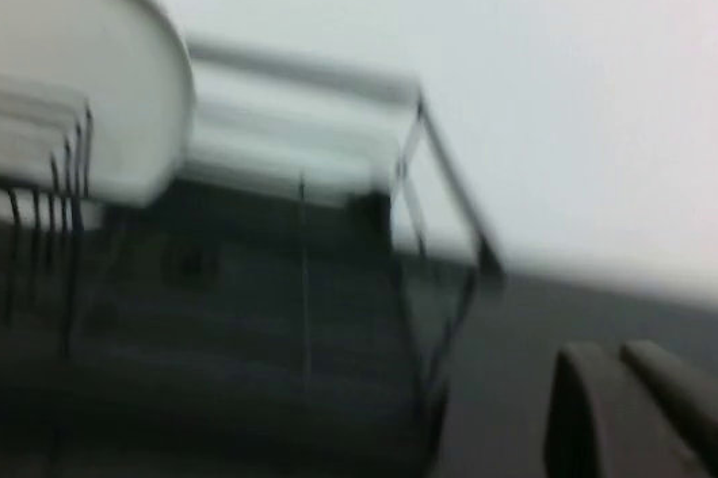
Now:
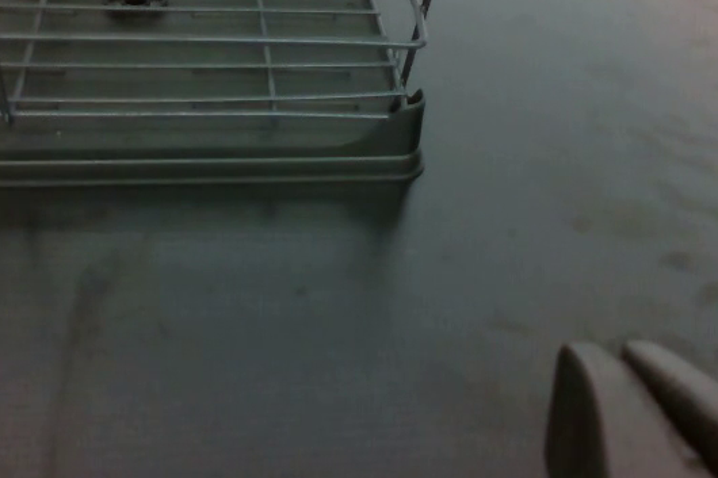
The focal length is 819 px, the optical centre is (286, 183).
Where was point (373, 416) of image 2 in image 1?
out of view
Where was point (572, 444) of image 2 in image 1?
on the gripper
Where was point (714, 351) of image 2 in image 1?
out of view
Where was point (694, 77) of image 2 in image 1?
hidden
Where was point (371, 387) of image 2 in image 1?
out of view
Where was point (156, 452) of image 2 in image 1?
out of view
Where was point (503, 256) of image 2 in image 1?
out of view
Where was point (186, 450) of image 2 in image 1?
out of view
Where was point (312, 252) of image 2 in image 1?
out of view
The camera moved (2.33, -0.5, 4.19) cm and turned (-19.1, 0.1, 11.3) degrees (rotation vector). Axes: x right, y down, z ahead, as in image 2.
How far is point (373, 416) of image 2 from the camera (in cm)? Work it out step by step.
Same point in image 1: out of view, so can't triangulate
Estimated depth ≈ 32.1 cm
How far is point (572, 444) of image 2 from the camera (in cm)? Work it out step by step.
Same point in image 1: it moves with the camera, so can't triangulate
Estimated depth ≈ 10.7 cm
